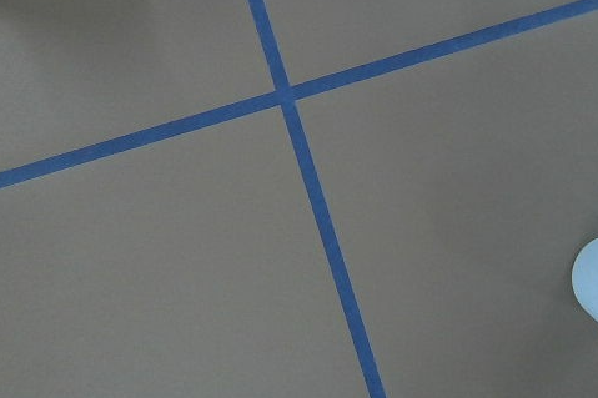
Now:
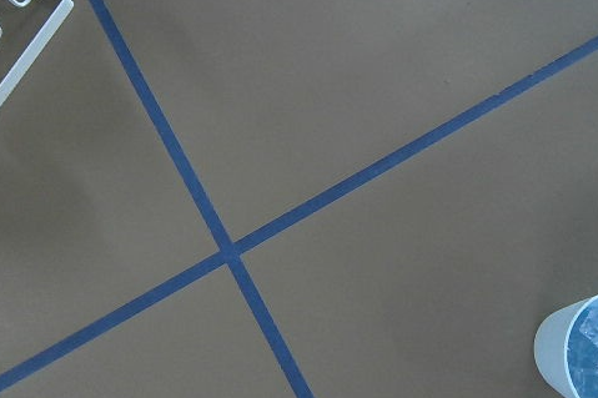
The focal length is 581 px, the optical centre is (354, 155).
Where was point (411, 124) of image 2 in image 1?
[509, 3]
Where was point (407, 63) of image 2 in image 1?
out of view
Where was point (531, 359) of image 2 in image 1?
[567, 275]
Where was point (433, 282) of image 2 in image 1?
[488, 176]
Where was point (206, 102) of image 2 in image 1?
out of view
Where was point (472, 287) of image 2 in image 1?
[527, 190]
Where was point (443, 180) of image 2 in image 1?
[527, 73]
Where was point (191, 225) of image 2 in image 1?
[251, 56]
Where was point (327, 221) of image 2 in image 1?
[394, 87]
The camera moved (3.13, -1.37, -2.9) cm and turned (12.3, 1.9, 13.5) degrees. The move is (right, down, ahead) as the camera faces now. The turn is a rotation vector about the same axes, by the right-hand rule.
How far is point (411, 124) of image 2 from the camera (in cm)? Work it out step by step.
In image 1: (509, 3)
Lens distortion: small
Corrected for the turn = (509, 3) rotated by (-12.3, -1.9, -13.5) degrees = (460, 103)
Shift in x = 460 - 411 = 49 px
Pixels from centre = 460 - 354 = 106 px
Depth = (focal length * move right - pixels from centre * move ahead) / shift = (581 * 3.13 - 106 * (-2.9)) / 49 = (1818.53 - (-307.4)) / 49 = 2125.93 / 49 = 43.4 cm
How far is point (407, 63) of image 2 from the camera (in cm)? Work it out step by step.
In image 1: out of view, so can't triangulate
Estimated depth ≈ 45.6 cm
